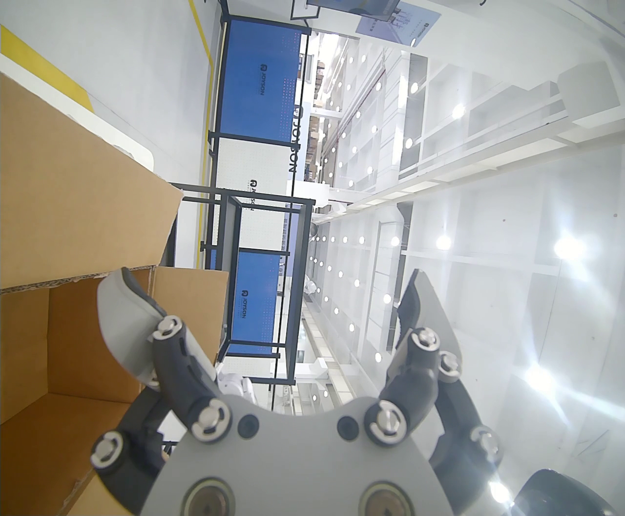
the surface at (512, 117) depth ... 3.16 m
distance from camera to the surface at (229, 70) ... 2.73 m
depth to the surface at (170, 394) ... 0.07 m
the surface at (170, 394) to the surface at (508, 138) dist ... 4.98 m
